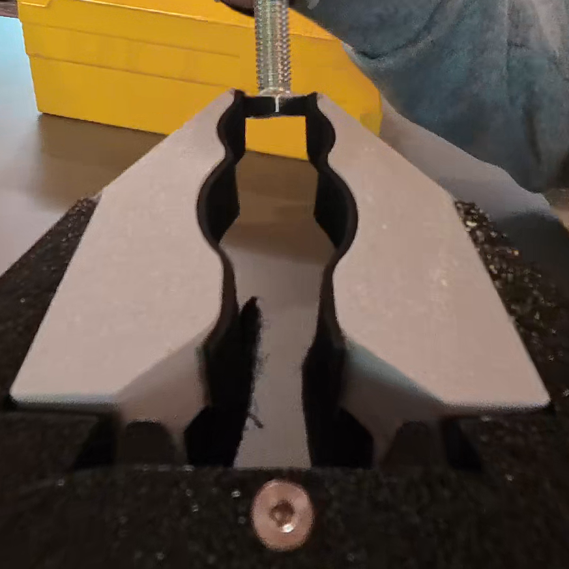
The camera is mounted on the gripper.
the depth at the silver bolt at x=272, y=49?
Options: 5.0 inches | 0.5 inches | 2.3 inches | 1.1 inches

5.0 inches

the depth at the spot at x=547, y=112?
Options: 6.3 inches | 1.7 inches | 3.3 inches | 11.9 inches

11.9 inches

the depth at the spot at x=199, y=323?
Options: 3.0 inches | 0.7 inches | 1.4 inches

3.0 inches

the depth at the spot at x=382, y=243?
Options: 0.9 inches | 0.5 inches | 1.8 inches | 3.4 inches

3.4 inches

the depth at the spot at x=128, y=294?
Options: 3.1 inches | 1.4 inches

3.1 inches

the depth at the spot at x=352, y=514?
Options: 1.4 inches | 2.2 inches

2.2 inches

